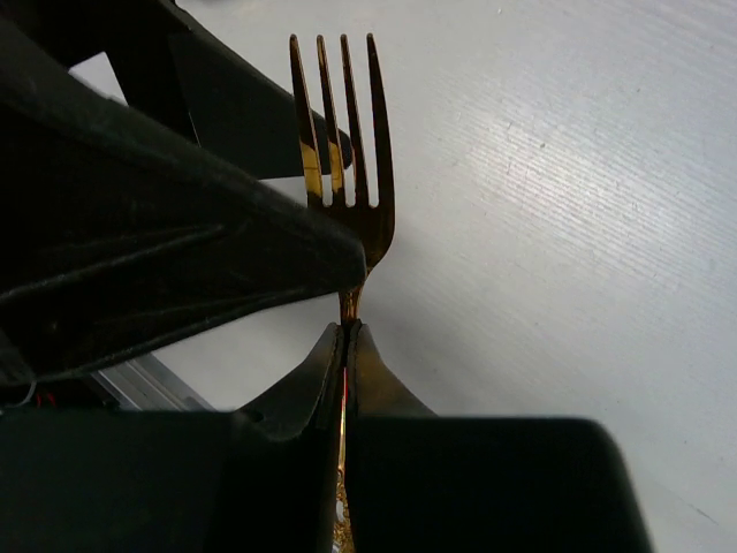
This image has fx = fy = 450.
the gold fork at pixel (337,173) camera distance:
13.5 cm.
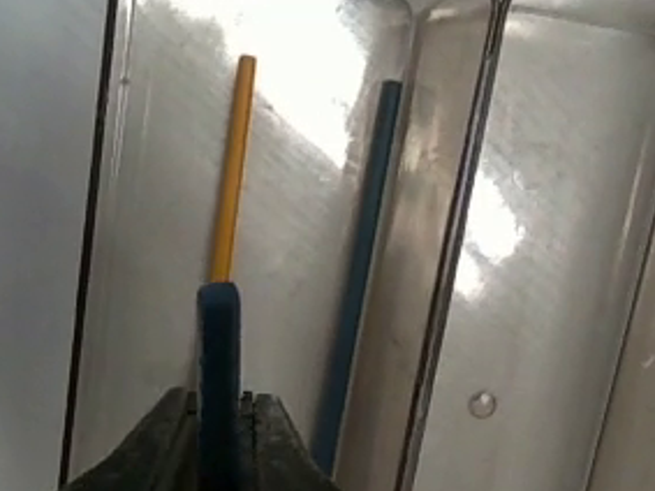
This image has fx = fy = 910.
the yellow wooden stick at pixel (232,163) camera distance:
24.8 cm.
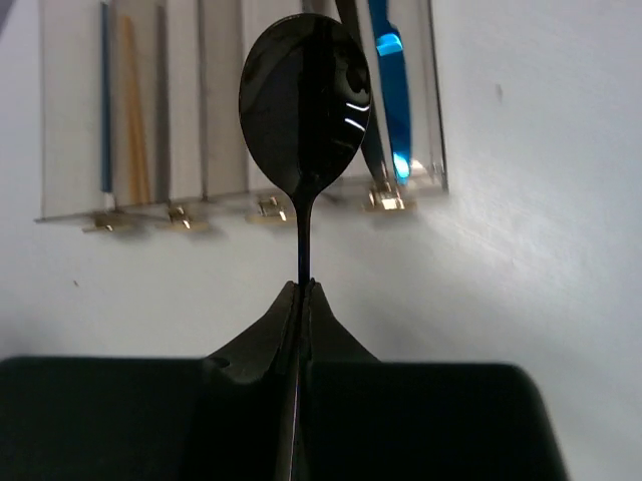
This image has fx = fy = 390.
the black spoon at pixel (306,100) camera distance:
11.7 cm.
